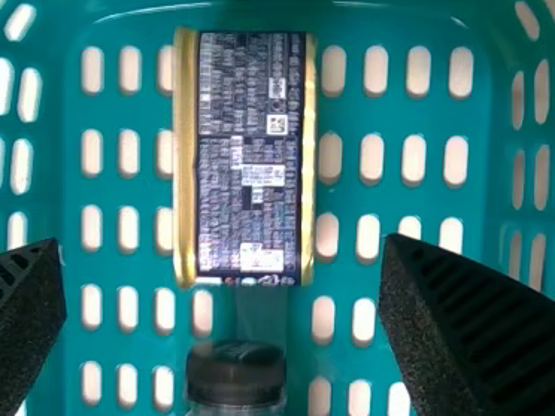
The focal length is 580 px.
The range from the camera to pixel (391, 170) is 26 cm.
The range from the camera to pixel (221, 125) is 22 cm.
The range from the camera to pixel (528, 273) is 22 cm.
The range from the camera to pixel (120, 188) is 27 cm.
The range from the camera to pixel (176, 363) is 27 cm.
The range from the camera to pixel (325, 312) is 26 cm.
